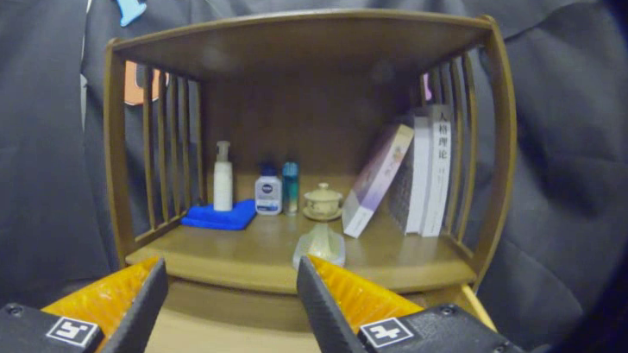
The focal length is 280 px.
closer one (point (x=212, y=9), point (x=238, y=79)): point (x=238, y=79)
deeper object, point (x=72, y=17) vs point (x=123, y=122): point (x=72, y=17)
point (x=123, y=258) observed depth (mm): 343
